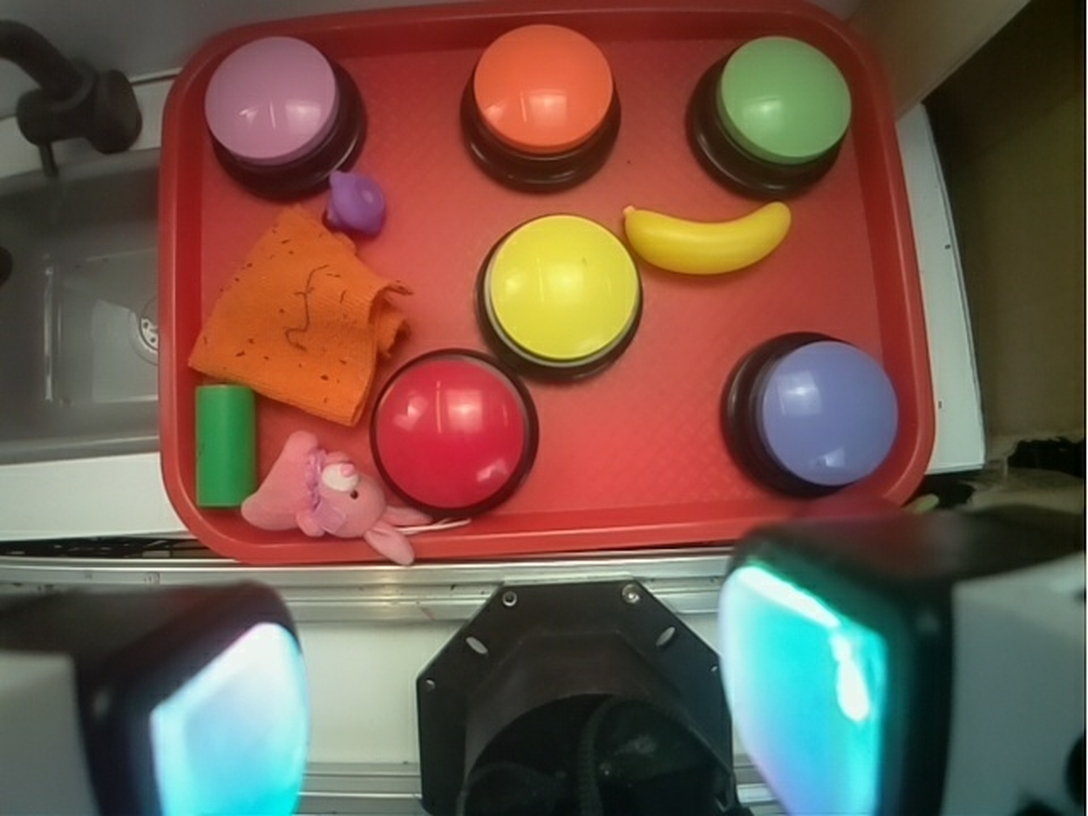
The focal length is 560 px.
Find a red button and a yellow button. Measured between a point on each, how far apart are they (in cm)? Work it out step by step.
Red button: at (454, 430), depth ≈ 26.5 cm
Yellow button: at (561, 291), depth ≈ 27.1 cm
Difference across the image ≈ 8.4 cm
Depth difference = 27.1 − 26.5 = 0.6 cm
Total distance = √(difference across the image² + depth difference²) = √(8.4² + 0.6²) = 8.4 cm
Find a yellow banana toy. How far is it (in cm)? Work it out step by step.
Pixel: (706, 240)
Edge pixels: (628, 241), (786, 237)
Apparent size = √((786 − 628)² + (241 − 237)²) = 158 px
Real size ≈ 8.3 cm
Distance from the camera = focal length × real size ÷ apparent size = 560 × 8.3 ÷ 158 = 29.4 cm
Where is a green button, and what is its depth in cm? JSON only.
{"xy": [779, 102], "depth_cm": 27.8}
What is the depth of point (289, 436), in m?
0.297
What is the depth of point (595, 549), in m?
0.289
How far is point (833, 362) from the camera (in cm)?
26.9
